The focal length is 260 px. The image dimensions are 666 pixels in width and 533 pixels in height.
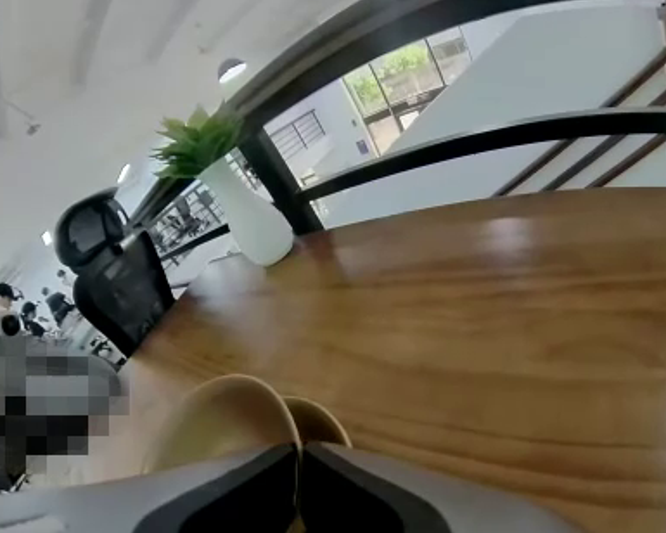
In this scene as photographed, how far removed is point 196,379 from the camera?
321mm

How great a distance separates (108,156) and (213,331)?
5.187m

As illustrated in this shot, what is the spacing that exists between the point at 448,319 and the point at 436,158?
295mm

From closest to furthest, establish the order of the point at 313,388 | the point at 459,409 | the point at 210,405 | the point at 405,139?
the point at 210,405
the point at 459,409
the point at 313,388
the point at 405,139

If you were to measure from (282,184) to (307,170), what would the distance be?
6333 millimetres

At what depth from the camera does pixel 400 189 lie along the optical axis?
2.054m

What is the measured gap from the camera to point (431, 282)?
263mm

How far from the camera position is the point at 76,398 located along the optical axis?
0.343 feet

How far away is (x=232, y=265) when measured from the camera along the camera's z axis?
60.9cm

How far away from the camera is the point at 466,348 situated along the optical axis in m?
0.190

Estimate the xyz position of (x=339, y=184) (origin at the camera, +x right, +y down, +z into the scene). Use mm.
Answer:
(15, -161, 518)

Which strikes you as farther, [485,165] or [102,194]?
[485,165]

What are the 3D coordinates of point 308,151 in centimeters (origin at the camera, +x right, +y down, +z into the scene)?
(-55.0, -284.6, 638.0)

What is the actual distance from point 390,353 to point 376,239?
196mm

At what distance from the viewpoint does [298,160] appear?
6.303 m

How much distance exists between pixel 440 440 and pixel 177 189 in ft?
2.775

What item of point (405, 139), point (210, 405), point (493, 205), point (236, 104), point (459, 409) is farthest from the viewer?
point (405, 139)

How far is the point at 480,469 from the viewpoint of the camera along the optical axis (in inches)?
4.70

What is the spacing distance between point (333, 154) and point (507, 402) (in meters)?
7.295

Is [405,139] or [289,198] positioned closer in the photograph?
[289,198]

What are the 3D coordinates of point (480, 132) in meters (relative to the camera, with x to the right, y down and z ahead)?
(0.216, -0.201, 0.358)

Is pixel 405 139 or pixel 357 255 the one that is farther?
pixel 405 139

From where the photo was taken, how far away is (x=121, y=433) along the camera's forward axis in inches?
11.82
